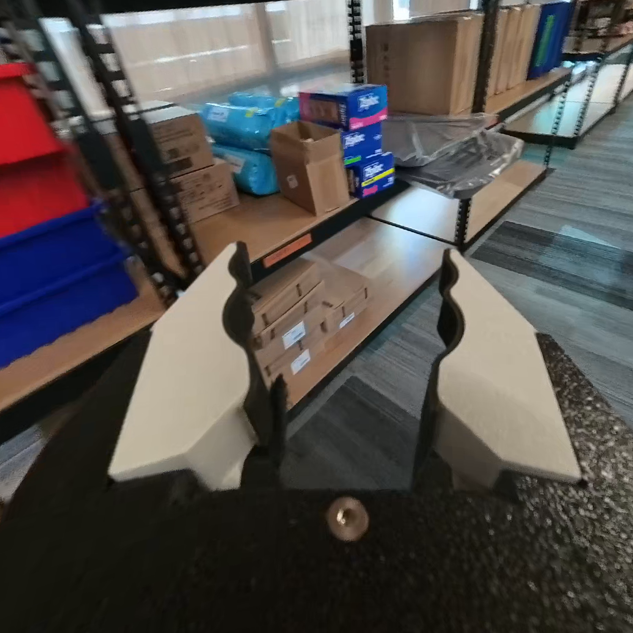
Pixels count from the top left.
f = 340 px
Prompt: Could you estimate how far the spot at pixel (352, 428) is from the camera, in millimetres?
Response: It's about 1129 mm away.

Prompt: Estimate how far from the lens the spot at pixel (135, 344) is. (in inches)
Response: Its depth is about 3.5 in.

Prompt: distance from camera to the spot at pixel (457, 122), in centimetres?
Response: That's 116.2 cm.

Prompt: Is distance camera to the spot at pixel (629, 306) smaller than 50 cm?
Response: nope

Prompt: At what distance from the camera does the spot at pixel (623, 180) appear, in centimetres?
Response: Close to 202.3 cm.

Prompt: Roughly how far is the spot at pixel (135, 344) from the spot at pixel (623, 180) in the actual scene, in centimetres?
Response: approx 300.7 cm

